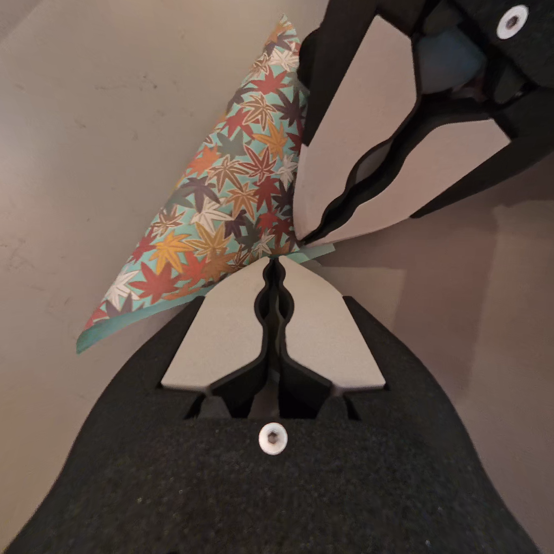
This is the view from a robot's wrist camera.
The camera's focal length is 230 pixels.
Estimate the true distance between the spot at (x=552, y=353) and the spot at (x=304, y=42). Give it in inches. Roughly is fine. Just the number. -> 8
dist the spot at (x=398, y=205) to the spot at (x=174, y=165)? Give it in inches. Roughly is fine. Just the number. -> 6
How far away does the spot at (x=174, y=165) sit from the point where this was shot? Give it in inches. Roughly is fine. Just the number. -> 6
Which is at a greater distance from the camera, the spot at (x=417, y=532) or the spot at (x=398, y=205)? -> spot at (x=398, y=205)
how far away is the spot at (x=304, y=42) from the camera in this shot
Give it in inches. Roughly is fine. Just the number. -> 4
Which is at a greater distance from the camera, the spot at (x=290, y=518) or the spot at (x=48, y=149)? -> spot at (x=48, y=149)
depth of the spot at (x=552, y=353)
Give it in inches. Roughly is fine. Just the number. -> 5
